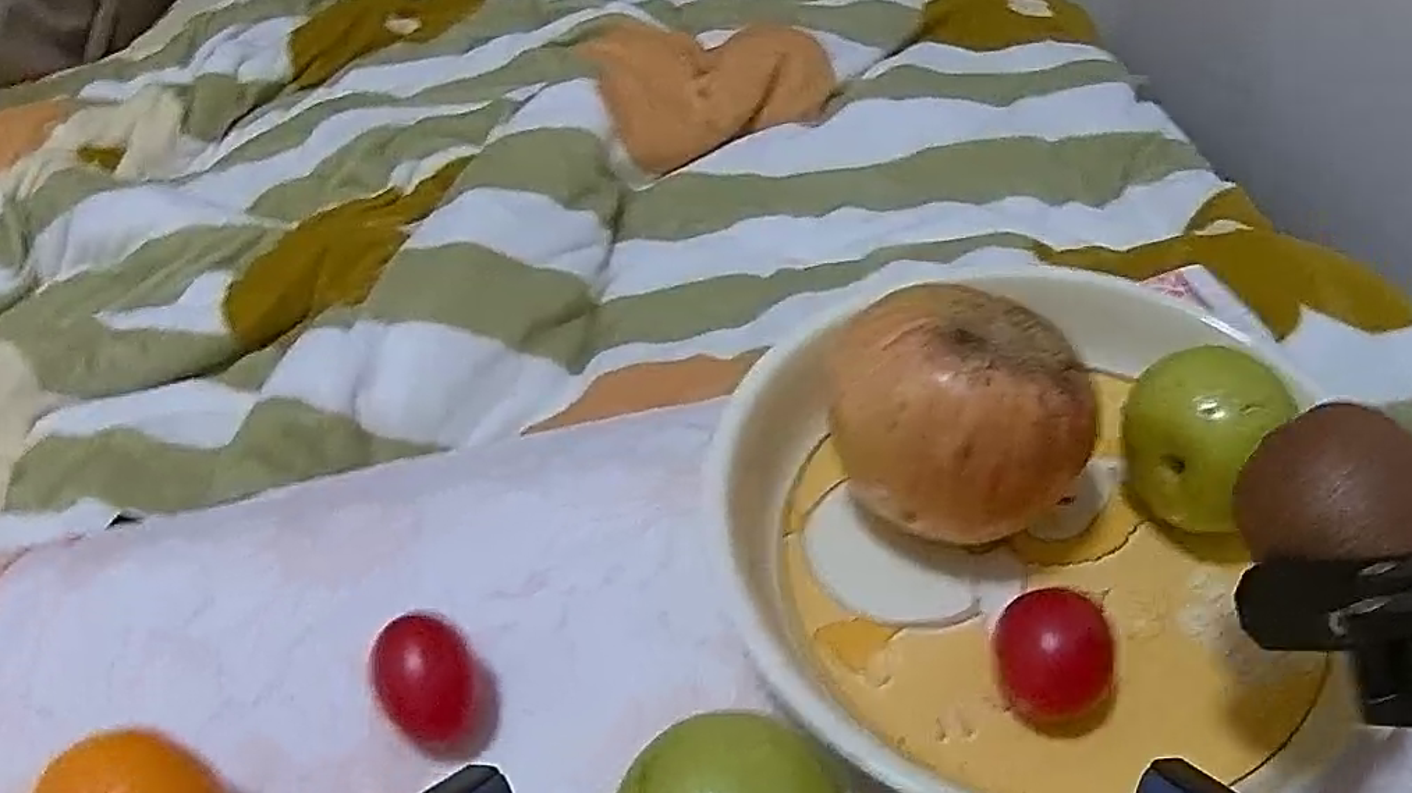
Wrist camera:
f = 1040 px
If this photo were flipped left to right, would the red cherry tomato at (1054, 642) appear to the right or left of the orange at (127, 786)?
left
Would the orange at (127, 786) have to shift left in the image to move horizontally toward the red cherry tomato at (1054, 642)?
no
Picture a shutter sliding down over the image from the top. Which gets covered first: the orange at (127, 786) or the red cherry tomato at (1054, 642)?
the red cherry tomato
